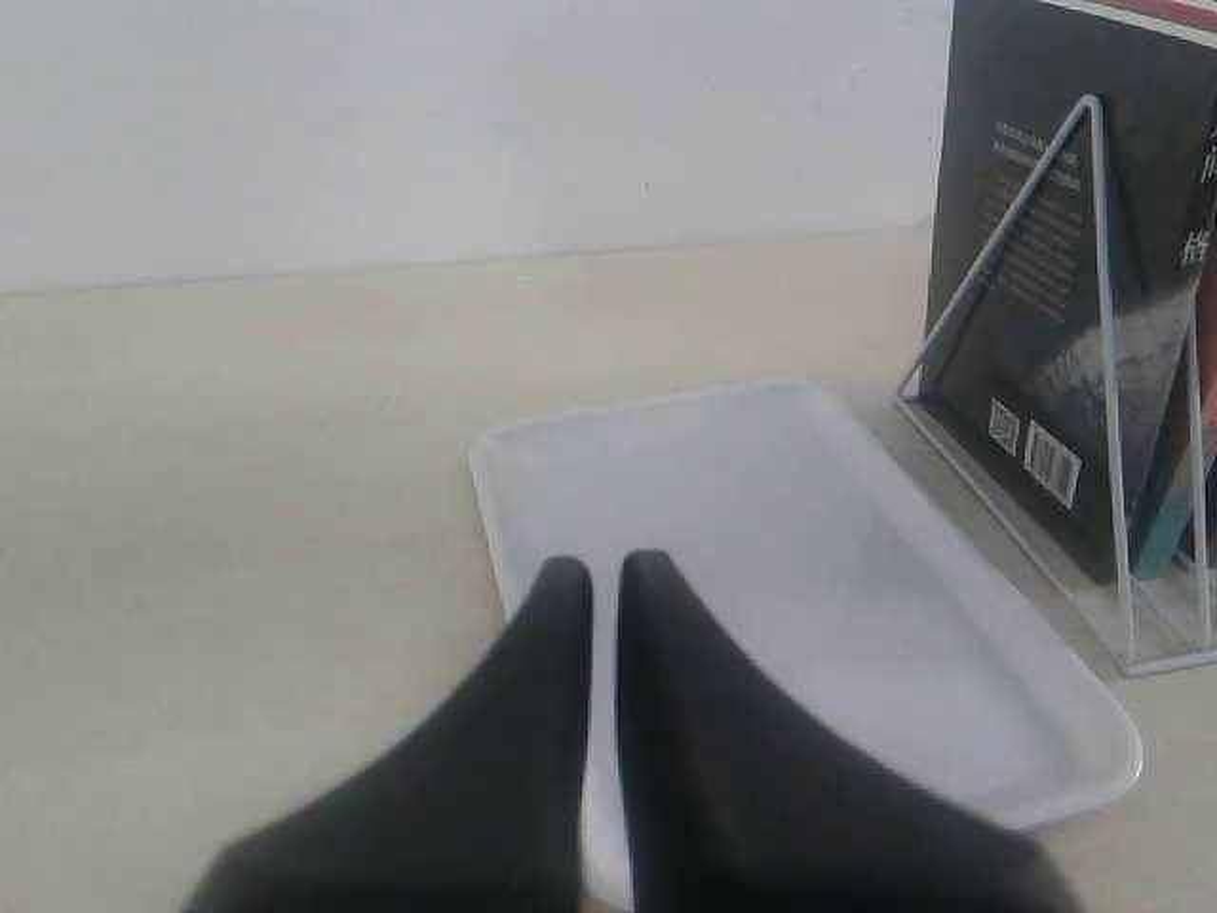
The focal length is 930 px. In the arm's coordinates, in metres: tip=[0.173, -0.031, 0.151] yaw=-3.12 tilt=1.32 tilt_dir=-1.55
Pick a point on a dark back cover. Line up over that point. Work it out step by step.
Dark back cover: at (1037, 322)
Going straight down, the gripper lands: below the image
Error right in the image ≈ 0.173 m
Error up in the image ≈ 0.250 m
Image right, in the arm's axes = (cos(yaw), sin(yaw)) = (cos(-3.12), sin(-3.12)) = (-1.000, -0.022)
Image up, in the arm's axes = (-sin(yaw), cos(yaw)) = (0.022, -1.000)
Move = error right * image right + error up * image up = 0.173 * (-1.000, -0.022) + 0.250 * (0.022, -1.000) = (-0.167, -0.254) m
New position = tip + move = (0.173, -0.031) + (-0.167, -0.254) = (0.006, -0.285) m
Length of the move = sqrt((-0.167)^2 + (-0.254)^2) = 0.304 m
Lined up before moving (within 0.02 m)? 0.304 >= 0.02, so no
